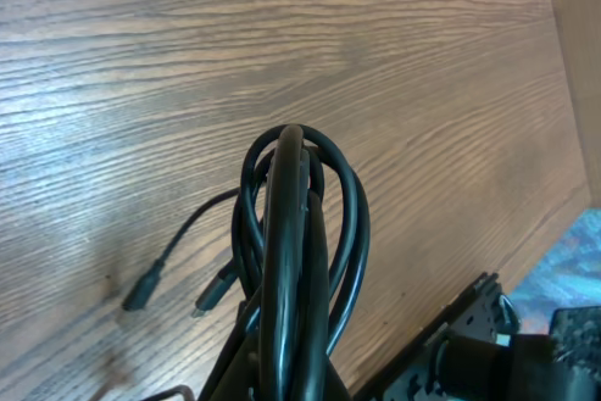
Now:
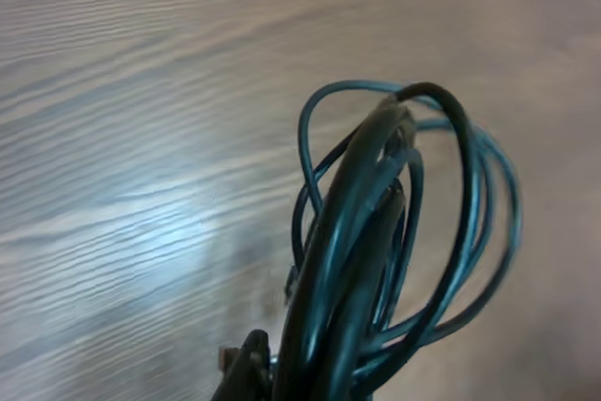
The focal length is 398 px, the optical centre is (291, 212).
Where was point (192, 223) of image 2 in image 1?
[40, 92]
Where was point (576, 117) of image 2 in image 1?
[467, 52]
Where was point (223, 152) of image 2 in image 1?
[87, 11]
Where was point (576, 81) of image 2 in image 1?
[473, 16]
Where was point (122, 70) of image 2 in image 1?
out of view
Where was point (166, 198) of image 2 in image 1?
[3, 54]
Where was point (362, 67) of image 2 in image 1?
out of view
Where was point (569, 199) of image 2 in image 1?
[449, 129]
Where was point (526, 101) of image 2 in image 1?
[427, 25]
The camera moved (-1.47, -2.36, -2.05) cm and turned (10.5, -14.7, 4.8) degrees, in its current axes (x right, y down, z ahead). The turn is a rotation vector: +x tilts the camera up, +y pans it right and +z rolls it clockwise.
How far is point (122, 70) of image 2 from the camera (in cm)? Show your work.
In image 1: out of view, so can't triangulate
Depth ~ 31.2 cm
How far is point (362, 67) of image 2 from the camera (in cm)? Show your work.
In image 1: out of view, so can't triangulate
Depth ~ 39.8 cm
